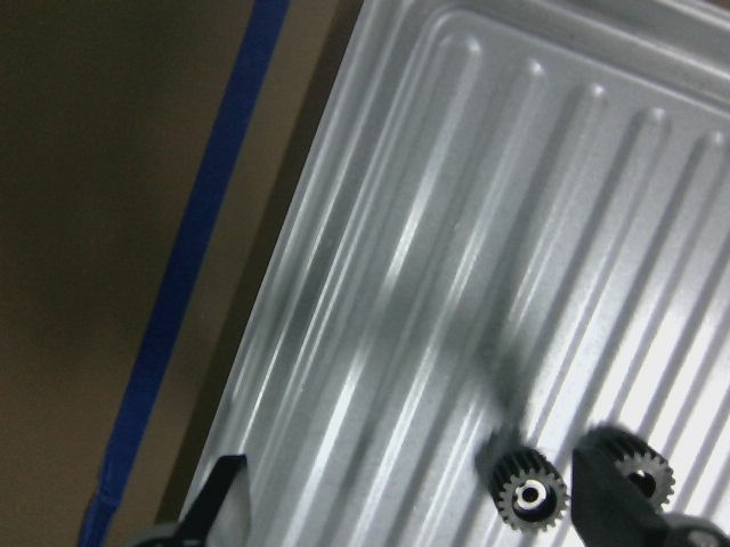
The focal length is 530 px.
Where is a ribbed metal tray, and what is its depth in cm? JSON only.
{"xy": [503, 251], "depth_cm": 16.0}
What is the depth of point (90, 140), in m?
0.16
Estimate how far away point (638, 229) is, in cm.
15.8
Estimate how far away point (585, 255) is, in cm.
15.9
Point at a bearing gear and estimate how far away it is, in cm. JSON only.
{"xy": [528, 489], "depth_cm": 16.0}
